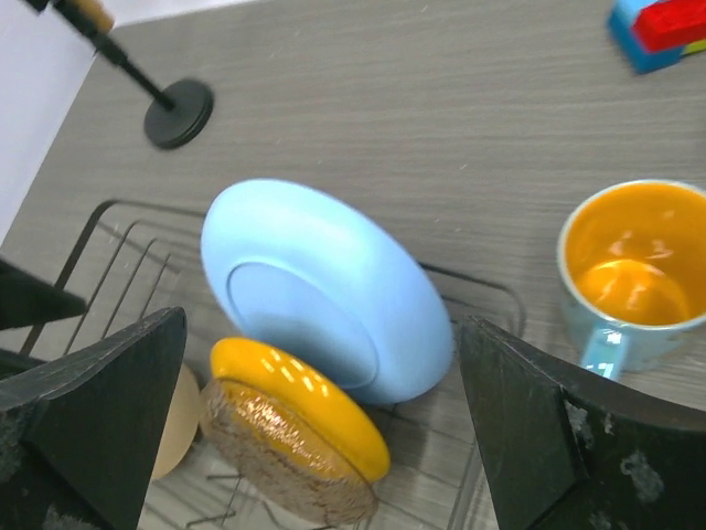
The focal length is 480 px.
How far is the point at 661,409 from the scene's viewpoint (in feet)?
0.26

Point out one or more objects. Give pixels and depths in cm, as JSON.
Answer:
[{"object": "blue plate", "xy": [324, 287], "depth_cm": 27.0}, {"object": "blue mug", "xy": [651, 260], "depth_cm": 33.2}]

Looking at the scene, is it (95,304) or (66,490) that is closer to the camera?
(66,490)

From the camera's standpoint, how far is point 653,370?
0.33 m

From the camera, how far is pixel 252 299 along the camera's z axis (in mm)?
327

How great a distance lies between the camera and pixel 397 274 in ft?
0.84

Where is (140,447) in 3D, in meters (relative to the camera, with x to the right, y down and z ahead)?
(-0.052, 0.045, 0.114)

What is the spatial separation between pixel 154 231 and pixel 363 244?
1.337ft

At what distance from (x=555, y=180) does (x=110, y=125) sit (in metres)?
0.63

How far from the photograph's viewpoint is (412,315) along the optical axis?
0.27 m

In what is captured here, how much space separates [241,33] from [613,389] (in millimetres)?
699

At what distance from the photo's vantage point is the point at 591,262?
33.8 cm

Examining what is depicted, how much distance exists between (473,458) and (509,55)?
1.224 feet

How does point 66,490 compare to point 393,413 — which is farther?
point 393,413

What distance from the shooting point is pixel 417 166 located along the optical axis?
1.531 feet

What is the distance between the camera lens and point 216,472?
42.4 centimetres

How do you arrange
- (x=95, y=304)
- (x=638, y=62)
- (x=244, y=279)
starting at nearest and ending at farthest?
1. (x=244, y=279)
2. (x=638, y=62)
3. (x=95, y=304)

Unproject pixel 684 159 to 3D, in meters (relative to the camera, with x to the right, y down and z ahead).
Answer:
(0.254, -0.081, 0.377)
